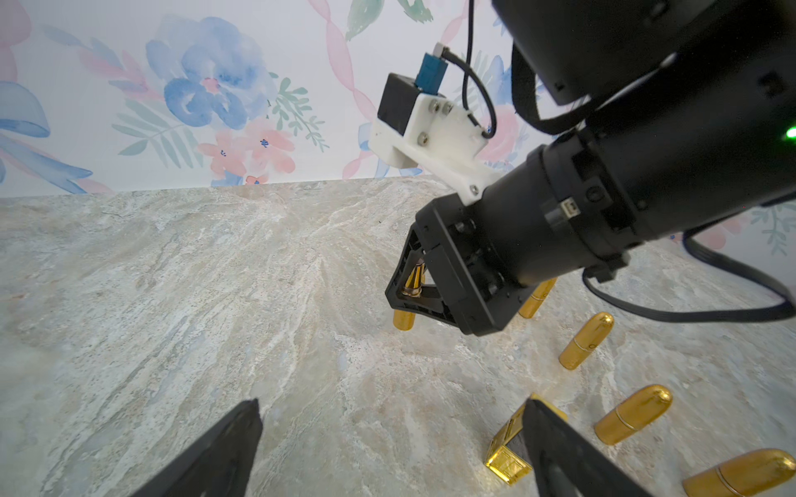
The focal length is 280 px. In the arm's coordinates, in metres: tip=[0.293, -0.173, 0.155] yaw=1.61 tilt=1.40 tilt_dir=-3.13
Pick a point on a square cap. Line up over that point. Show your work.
Square cap: pixel (509, 455)
Spot straight below the gripper: below the picture
Offset right in the picture ≈ 0.098 m
Offset up in the picture ≈ 0.030 m
Picture right, in the arm's axes = (cos(yaw), sin(yaw)) = (cos(1.61), sin(1.61)) = (-0.039, 0.999)
Picture up, in the arm's axes = (-sin(yaw), cos(yaw)) = (-0.999, -0.039)
Move = offset right × picture right + offset up × picture up = 0.098 × (-0.039, 0.999) + 0.030 × (-0.999, -0.039) = (-0.034, 0.097) m
Target = tip + move = (0.293, -0.173) + (-0.034, 0.097) = (0.259, -0.076) m
Distance to move = √((-0.034)² + 0.097²) = 0.103 m
Already lined up (within 0.02 m)? 0.103 ≥ 0.02, so no
